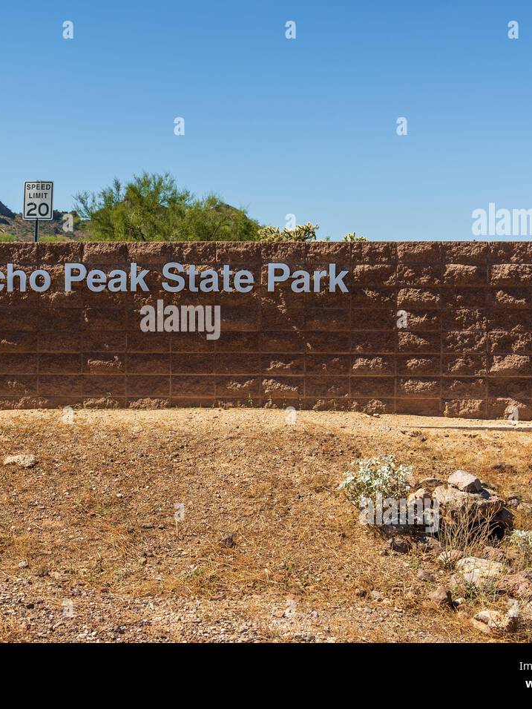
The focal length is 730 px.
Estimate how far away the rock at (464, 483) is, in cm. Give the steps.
Edge pixels: (448, 475), (481, 490)
Real span ≈ 41.2 cm
Span in the image = sqrt((481 - 448)^2 + (490 - 475)^2) = 36 px
Depth = focal length * real span / span in the image = 730 * 41.2 / 36 = 835.4 cm
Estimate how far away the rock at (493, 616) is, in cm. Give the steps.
Edge pixels: (473, 620), (519, 613)
Real span ≈ 38.6 cm
Span in the image = sqrt((519 - 473)^2 + (620 - 613)^2) = 47 px
Depth = focal length * real span / span in the image = 730 * 38.6 / 47 = 599.5 cm
